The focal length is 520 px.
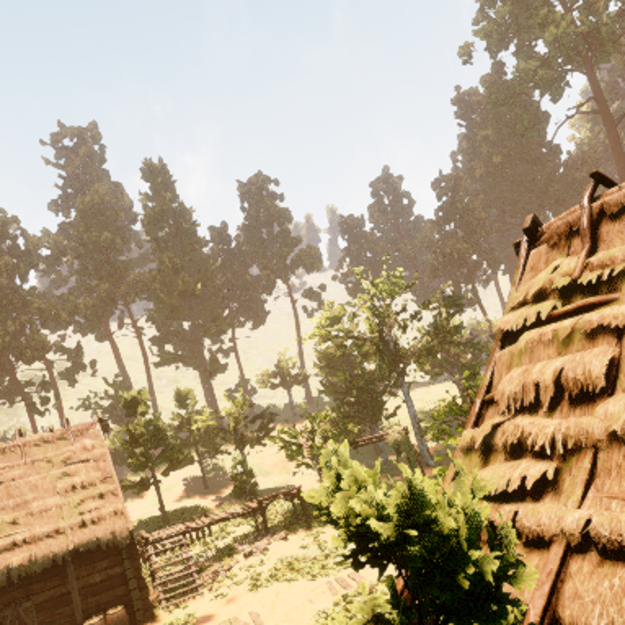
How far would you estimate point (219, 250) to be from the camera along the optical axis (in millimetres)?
64382

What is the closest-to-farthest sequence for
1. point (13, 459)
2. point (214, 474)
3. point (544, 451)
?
point (544, 451) → point (13, 459) → point (214, 474)

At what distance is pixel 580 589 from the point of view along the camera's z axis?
4872 mm

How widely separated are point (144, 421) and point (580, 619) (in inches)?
1176

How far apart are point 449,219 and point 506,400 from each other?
5753cm

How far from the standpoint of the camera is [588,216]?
26.4 feet

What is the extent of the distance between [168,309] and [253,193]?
19245 millimetres

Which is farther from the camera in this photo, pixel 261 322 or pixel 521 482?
pixel 261 322

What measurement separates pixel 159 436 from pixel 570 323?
98.3 ft

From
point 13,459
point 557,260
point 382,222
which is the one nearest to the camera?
point 557,260

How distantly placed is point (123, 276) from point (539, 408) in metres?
56.2

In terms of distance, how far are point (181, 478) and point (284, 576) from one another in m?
30.8

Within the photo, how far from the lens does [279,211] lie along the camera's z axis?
64424mm

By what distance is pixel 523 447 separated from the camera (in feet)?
21.5

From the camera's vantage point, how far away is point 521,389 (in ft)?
23.2

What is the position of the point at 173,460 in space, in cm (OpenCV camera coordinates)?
(-888, 948, 3219)

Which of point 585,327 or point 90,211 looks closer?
point 585,327

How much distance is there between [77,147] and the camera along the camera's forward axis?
6716 centimetres

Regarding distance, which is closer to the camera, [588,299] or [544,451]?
[544,451]

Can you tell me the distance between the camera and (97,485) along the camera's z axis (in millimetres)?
19929

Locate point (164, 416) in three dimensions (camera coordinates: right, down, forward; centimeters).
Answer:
(-2121, 1492, 7209)

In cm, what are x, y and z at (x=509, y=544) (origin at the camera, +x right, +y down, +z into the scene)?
(138, 164, 370)

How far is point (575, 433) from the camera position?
5950 mm
